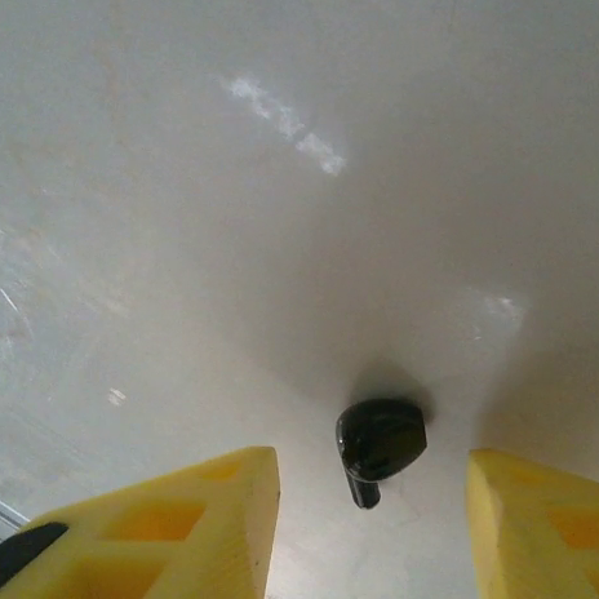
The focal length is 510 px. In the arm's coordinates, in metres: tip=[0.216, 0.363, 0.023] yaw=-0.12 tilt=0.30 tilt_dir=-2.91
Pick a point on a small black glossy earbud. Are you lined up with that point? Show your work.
Small black glossy earbud: pixel (381, 431)
Spot straight below the gripper: (372, 470)
Error right in the picture ≈ 0.002 m
Error up in the picture ≈ 0.011 m
Picture right, in the arm's axes = (cos(yaw), sin(yaw)) = (cos(-0.12), sin(-0.12)) = (0.993, -0.120)
Picture up, in the arm's axes = (-sin(yaw), cos(yaw)) = (0.120, 0.993)
Move = error right * picture right + error up * picture up = 0.002 * (0.993, -0.120) + 0.011 * (0.120, 0.993) = (0.003, 0.011) m
Goal = tip + move = (0.216, 0.363) + (0.003, 0.011) = (0.219, 0.374) m
Distance to move = sqrt(0.003^2 + 0.011^2) = 0.011 m
Lined up (within 0.02 m)? 0.011 < 0.02, so yes
